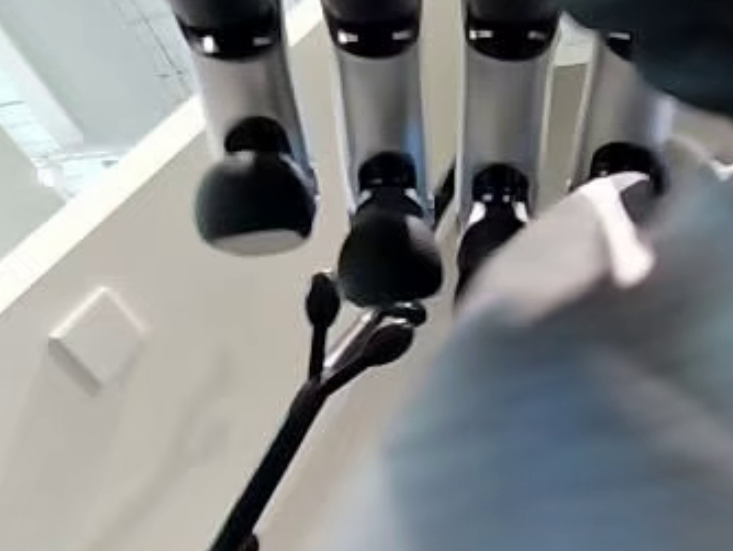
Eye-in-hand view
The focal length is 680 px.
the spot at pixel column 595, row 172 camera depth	0.113 m
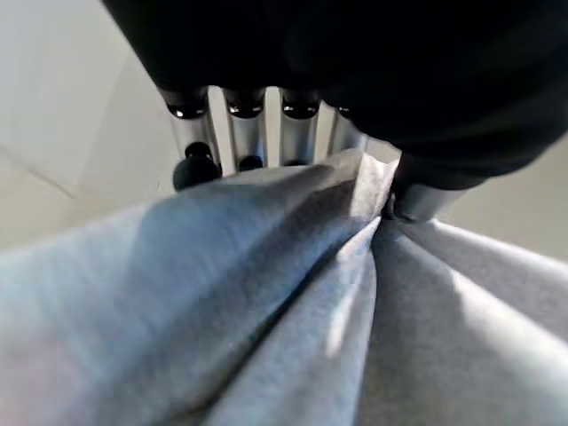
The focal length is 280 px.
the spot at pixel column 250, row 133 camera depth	0.123 m
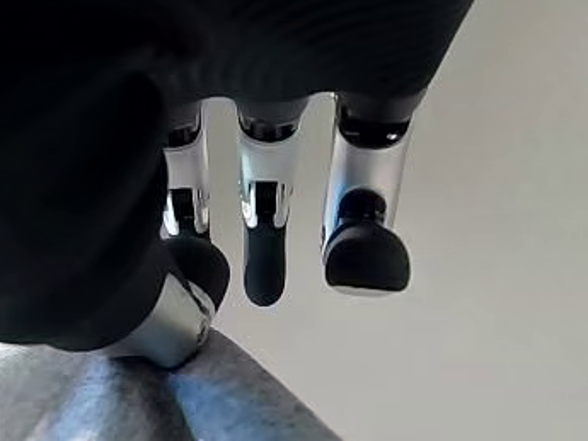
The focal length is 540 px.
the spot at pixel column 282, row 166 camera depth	0.165 m
